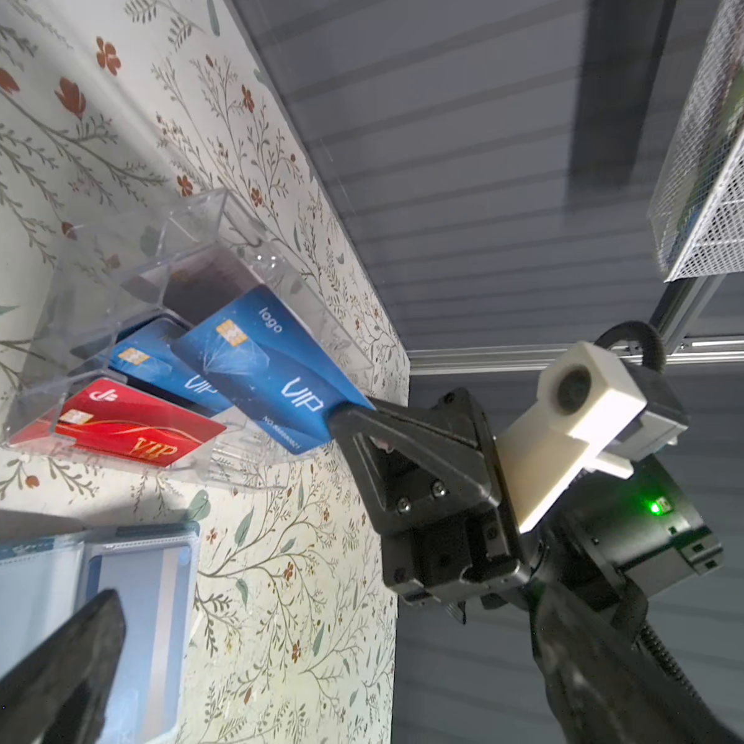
1. A hand reaching in from which edge of the photo is more likely to knock the blue VIP card at [252, 349], right or left?
A. right B. left
B
2. Suppose the blue VIP card at [252, 349] gets flicked horizontally so it leaves the picture as soon as possible. Does it go left or right?
A. right B. left
B
3. Rotating the image by a full turn, which half holds the red VIP card at [115, 420], left or right?
A. left B. right
A
